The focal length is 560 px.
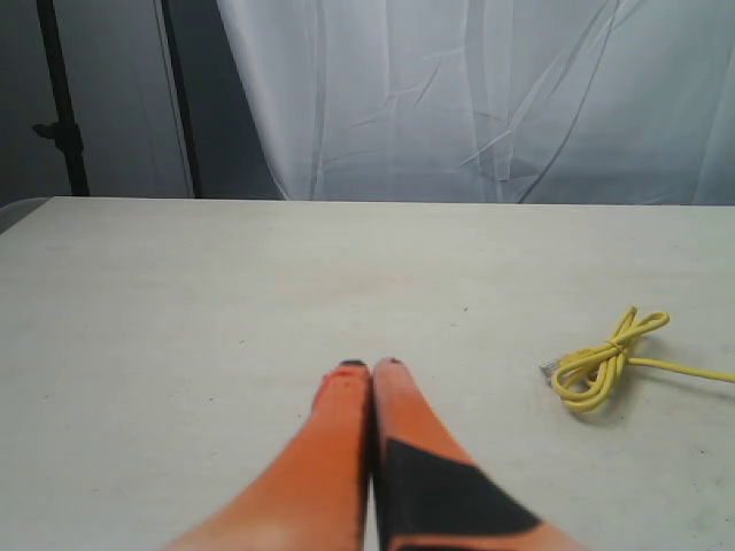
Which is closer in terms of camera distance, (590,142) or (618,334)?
(618,334)

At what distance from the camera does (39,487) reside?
326 mm

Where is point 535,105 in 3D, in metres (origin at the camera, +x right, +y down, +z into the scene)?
(0.210, -0.179, 0.702)

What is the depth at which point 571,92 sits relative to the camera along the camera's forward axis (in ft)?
2.264

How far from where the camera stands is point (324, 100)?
0.708 m

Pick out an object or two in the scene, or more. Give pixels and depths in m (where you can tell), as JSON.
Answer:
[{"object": "dark stand pole", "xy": [61, 105], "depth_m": 0.689}, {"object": "coiled cable", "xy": [606, 363]}]

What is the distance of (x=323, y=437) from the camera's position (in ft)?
0.279

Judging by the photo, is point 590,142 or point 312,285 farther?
point 590,142

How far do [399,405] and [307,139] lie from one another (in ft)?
2.157

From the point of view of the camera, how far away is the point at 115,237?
59.8 cm

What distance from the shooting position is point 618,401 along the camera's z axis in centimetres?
38.7

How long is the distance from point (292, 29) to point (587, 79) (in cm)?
35.7

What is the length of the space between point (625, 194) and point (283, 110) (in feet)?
1.499

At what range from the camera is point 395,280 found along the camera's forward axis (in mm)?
523

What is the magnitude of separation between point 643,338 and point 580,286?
79mm

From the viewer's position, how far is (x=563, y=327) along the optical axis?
1.508 feet

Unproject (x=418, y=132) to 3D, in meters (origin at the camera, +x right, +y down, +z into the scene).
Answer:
(0.068, -0.152, 0.729)

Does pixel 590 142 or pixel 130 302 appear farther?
pixel 590 142
